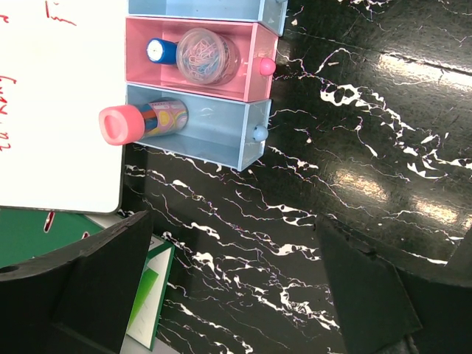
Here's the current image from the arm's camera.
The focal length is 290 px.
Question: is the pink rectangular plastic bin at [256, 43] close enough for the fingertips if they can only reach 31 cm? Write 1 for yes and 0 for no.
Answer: 1

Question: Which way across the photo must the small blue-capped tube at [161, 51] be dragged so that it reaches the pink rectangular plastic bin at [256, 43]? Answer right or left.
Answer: Right

